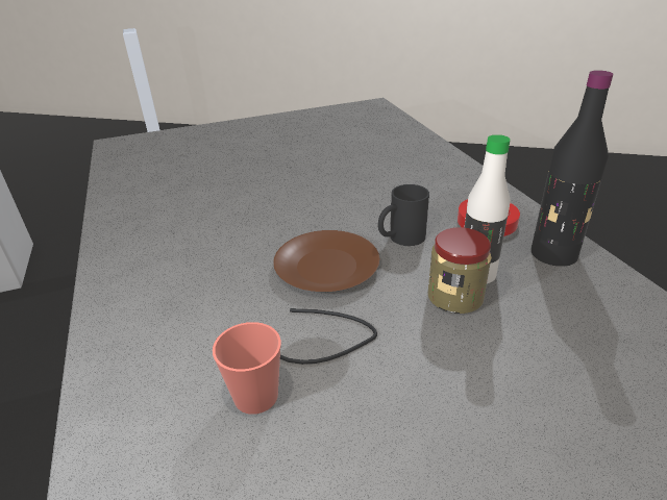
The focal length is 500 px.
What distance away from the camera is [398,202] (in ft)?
2.783

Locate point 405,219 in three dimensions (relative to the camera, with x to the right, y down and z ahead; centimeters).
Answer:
(12.5, -5.3, 85.8)

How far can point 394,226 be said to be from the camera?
882 mm

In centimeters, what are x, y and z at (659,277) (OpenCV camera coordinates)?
(124.8, 10.6, 191.1)

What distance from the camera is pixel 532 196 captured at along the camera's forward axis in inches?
97.33

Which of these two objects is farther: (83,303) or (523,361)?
(83,303)

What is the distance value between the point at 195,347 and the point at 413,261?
0.379 m

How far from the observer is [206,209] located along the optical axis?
1.022m

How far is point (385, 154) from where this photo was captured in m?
1.220

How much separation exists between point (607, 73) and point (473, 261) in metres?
0.317

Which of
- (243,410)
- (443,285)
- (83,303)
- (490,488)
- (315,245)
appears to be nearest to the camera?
(490,488)

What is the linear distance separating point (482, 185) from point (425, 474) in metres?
0.396

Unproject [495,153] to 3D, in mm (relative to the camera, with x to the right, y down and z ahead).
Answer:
(222, -132, 684)

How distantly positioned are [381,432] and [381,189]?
0.605 metres

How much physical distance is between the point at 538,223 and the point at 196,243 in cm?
59.9

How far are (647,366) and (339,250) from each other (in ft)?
1.582

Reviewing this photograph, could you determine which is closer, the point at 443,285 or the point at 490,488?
the point at 490,488

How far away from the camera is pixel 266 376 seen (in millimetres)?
563

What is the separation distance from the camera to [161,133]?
138.9cm

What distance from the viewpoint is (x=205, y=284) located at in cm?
81.5

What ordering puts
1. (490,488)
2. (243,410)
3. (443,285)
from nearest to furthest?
1. (490,488)
2. (243,410)
3. (443,285)

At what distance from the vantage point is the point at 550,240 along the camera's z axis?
806 millimetres
